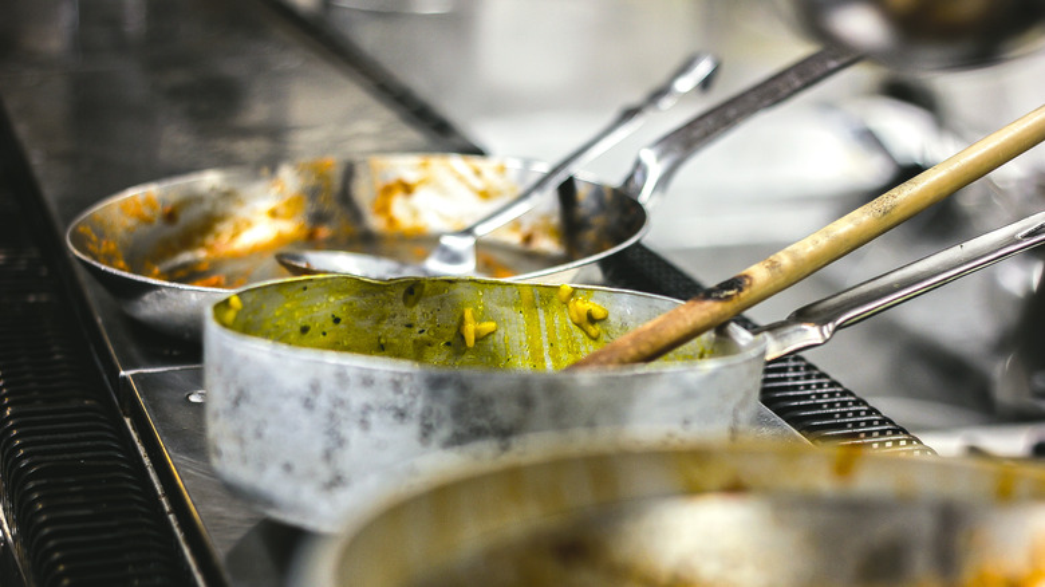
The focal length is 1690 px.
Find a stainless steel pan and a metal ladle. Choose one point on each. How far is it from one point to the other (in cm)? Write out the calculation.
Stainless steel pan: pixel (378, 212), depth ≈ 91.5 cm
Metal ladle: pixel (465, 239), depth ≈ 84.8 cm
Difference across the image ≈ 5.2 cm
Depth difference = 91.5 - 84.8 = 6.7 cm
Straight-line distance = sqrt(difference across the image^2 + depth difference^2) = sqrt(5.2^2 + 6.7^2) = 8.5 cm
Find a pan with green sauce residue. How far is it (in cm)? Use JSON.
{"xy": [433, 389], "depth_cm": 55.9}
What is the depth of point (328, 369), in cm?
56.0
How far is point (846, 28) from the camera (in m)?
0.834
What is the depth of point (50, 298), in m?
0.845
